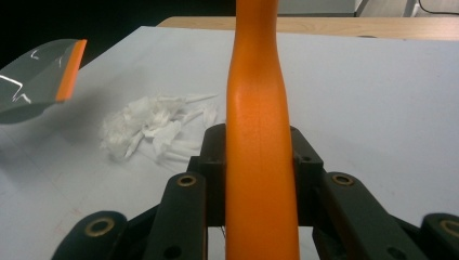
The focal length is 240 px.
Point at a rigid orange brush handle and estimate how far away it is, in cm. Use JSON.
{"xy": [262, 221], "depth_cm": 7.0}
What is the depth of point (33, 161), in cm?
34.5
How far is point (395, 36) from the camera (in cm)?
35.2
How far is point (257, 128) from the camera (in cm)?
8.2
